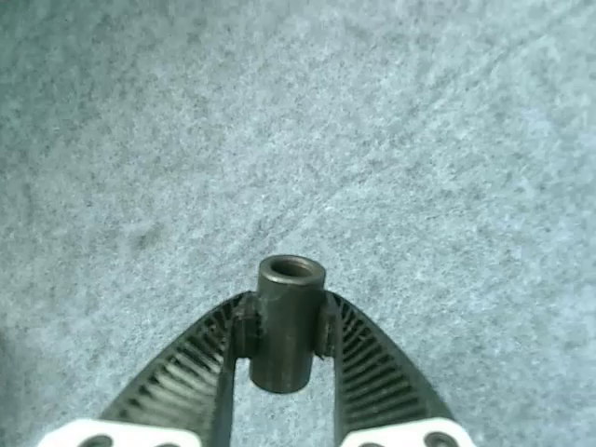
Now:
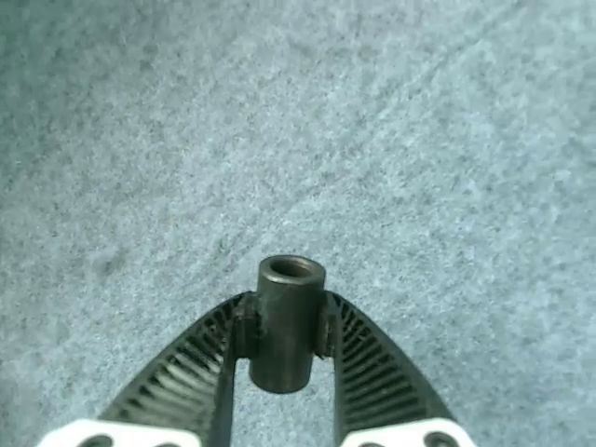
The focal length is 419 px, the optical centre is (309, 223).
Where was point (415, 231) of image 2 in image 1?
[462, 226]
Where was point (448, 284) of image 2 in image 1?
[492, 282]
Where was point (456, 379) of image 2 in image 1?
[493, 378]
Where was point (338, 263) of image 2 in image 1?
[379, 252]
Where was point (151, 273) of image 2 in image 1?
[186, 250]
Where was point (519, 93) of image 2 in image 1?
[580, 92]
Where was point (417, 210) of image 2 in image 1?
[465, 205]
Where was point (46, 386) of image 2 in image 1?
[71, 357]
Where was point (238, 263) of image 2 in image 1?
[276, 245]
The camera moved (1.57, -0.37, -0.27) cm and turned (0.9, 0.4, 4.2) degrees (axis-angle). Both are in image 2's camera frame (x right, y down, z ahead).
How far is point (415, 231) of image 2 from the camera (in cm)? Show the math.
Match in image 1: (462, 226)
Lens distortion: small
Without the rotation = (462, 226) rotated by (-0.9, -0.4, -4.2) degrees = (459, 221)
Shift in x = 459 - 415 = 44 px
Pixels from centre = 459 - 309 = 150 px
Depth = (focal length * move right - pixels from centre * move ahead) / shift = (419 * 1.57 - 150 * (-0.27)) / 44 = (657.83 - (-40.5)) / 44 = 698.33 / 44 = 15.9 cm
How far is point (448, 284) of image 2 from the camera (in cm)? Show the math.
Match in image 1: (492, 282)
Lens distortion: small
Without the rotation = (492, 282) rotated by (-0.9, -0.4, -4.2) degrees = (493, 275)
Shift in x = 493 - 448 = 45 px
Pixels from centre = 493 - 309 = 184 px
Depth = (focal length * move right - pixels from centre * move ahead) / shift = (419 * 1.57 - 184 * (-0.27)) / 45 = (657.83 - (-49.68)) / 45 = 707.51 / 45 = 15.7 cm
